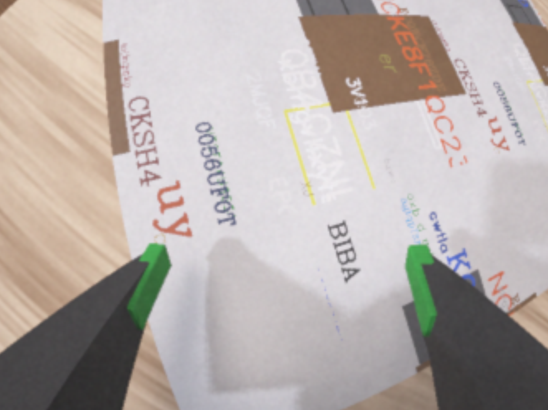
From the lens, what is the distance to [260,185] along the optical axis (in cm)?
13.2

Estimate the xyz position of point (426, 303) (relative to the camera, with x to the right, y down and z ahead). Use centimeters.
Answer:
(3.3, 2.3, 7.5)

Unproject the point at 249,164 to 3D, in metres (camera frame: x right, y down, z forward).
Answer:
(-0.009, -0.015, 0.133)

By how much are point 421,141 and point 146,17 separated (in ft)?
0.435

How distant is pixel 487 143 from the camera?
15.9cm

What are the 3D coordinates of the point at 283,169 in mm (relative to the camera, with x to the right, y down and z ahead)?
(4, -13, 135)

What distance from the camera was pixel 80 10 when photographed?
13.3 centimetres

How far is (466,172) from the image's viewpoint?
0.500ft

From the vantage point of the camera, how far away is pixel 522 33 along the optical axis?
190mm

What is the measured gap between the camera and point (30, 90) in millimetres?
122

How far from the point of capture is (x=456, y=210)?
0.147m

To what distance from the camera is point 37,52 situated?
12.5cm

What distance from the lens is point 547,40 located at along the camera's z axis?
19.8 centimetres
